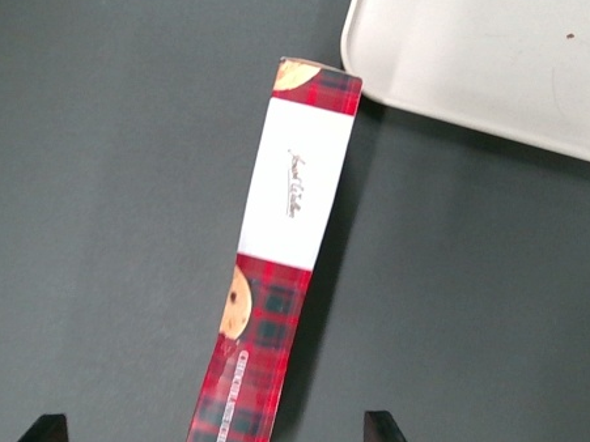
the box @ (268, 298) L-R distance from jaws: right: 2.1 centimetres
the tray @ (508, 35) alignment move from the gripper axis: right: 16.4 centimetres, then up: 15.4 centimetres
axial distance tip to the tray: 15.8 centimetres
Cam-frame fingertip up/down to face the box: up
